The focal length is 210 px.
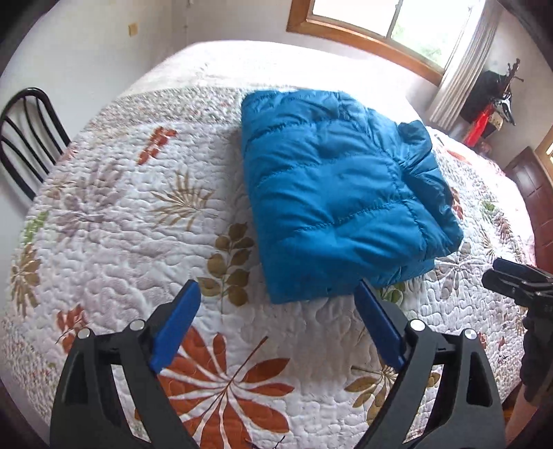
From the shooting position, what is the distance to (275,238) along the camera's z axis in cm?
17.3

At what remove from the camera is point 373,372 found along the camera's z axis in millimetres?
172

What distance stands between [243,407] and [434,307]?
26.0 centimetres

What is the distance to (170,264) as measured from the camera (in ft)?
0.68

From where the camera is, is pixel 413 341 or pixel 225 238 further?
pixel 225 238

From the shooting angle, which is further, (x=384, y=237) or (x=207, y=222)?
(x=207, y=222)

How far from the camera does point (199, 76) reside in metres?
0.45

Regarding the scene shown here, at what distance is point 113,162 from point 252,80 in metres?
0.38

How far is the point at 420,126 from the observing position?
8.49 inches

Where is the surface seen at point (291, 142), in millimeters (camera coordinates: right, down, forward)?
(14, -88, 209)

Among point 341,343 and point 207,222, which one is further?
point 207,222

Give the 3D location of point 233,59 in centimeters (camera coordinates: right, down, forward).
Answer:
(-14.8, -56.4, 54.1)

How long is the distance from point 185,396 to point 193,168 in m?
0.28

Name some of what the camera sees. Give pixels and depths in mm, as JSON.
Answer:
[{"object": "blue padded jacket", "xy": [339, 207], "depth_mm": 172}]

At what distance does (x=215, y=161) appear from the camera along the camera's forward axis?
0.29 meters

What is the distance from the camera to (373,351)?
0.18 m

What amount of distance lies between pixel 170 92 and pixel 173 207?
0.37 meters

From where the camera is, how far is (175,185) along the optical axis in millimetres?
259
